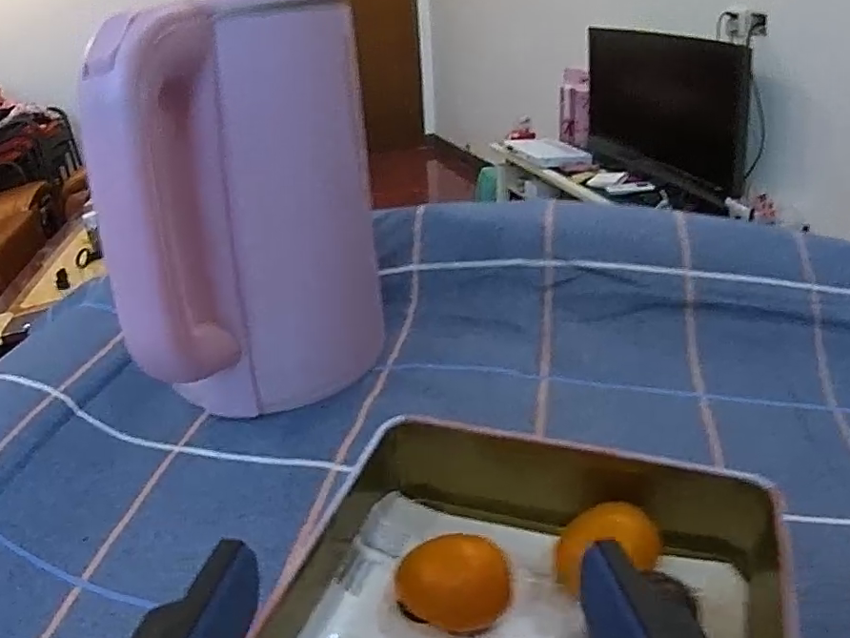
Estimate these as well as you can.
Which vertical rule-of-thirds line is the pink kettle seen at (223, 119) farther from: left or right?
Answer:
right
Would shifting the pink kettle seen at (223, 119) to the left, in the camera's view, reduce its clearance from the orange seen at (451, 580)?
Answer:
no
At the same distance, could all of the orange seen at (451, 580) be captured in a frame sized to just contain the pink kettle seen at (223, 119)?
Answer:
yes
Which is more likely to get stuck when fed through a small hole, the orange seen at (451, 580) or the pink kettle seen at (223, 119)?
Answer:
the pink kettle
